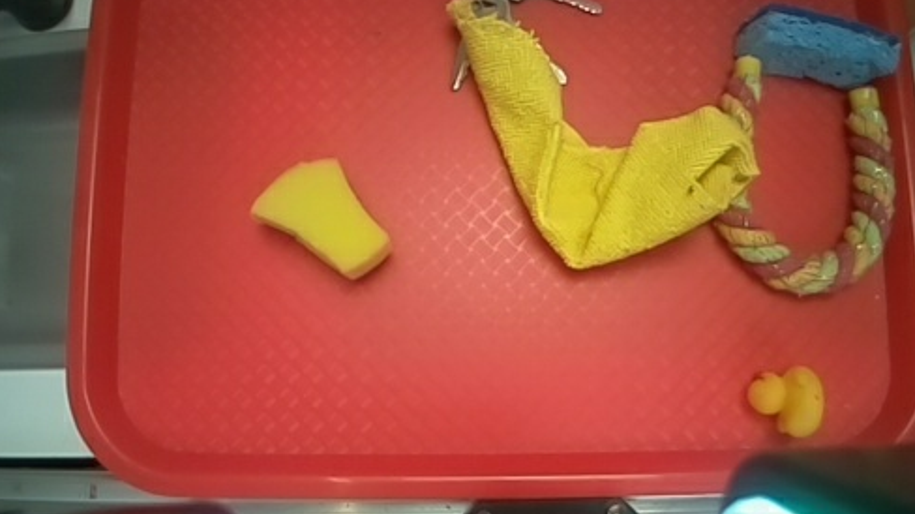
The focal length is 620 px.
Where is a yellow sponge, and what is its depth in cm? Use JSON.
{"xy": [310, 203], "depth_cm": 26.4}
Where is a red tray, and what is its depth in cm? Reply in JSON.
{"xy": [272, 30], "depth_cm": 30.6}
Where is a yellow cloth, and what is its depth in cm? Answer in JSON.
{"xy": [606, 205], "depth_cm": 27.2}
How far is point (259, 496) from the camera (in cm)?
27.4
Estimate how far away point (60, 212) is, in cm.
30.0
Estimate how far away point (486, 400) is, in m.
0.289
